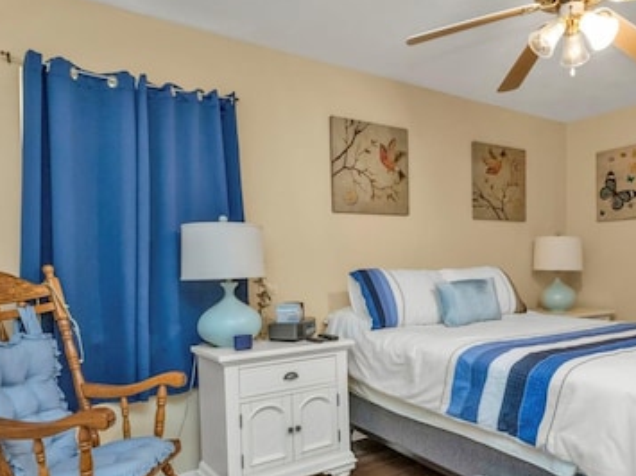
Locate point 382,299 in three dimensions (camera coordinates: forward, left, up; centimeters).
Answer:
(304, -40, -38)

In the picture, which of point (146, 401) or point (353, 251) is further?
point (353, 251)

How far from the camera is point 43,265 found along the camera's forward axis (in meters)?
2.58

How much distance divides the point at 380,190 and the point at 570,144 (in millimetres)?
2144

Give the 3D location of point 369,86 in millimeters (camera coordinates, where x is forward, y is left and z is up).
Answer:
(3582, -382, 1022)

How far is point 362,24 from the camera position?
2.86 metres

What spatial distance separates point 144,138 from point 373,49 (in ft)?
4.62

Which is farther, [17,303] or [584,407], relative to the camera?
[17,303]

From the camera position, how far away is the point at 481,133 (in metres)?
4.04

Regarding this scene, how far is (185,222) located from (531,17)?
2124 mm

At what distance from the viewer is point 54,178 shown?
2.61 metres

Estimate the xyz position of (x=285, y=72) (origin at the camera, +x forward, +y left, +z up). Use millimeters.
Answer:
(3310, 162, 996)

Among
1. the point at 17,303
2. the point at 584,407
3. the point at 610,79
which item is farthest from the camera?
the point at 610,79

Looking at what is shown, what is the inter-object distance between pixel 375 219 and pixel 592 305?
7.33 ft

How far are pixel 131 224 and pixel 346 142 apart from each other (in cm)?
144

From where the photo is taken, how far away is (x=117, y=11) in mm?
2918

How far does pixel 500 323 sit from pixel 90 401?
2.24 meters

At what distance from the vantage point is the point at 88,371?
2.63 meters

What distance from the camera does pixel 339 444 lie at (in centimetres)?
270

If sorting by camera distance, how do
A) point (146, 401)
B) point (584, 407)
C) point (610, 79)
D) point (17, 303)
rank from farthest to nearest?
1. point (610, 79)
2. point (146, 401)
3. point (17, 303)
4. point (584, 407)

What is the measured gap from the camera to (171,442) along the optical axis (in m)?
2.20

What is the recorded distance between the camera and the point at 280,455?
2.54 meters

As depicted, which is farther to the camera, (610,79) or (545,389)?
(610,79)
